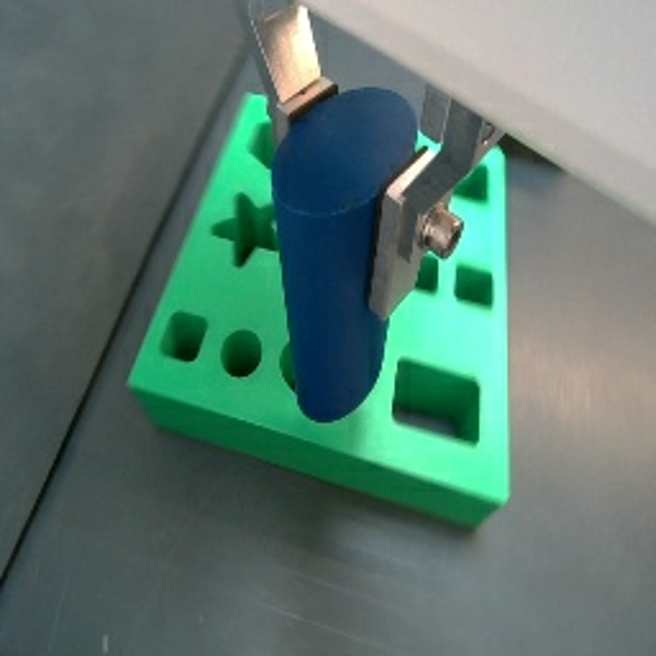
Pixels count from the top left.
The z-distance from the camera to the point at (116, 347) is 0.32 m.
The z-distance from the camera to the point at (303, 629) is 0.24 m.
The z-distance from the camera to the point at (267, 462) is 0.28 m.
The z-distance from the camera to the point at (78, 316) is 0.30 m.
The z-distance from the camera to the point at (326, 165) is 0.12 m.
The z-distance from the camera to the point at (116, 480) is 0.27 m.
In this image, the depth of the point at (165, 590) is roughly 0.25 m.
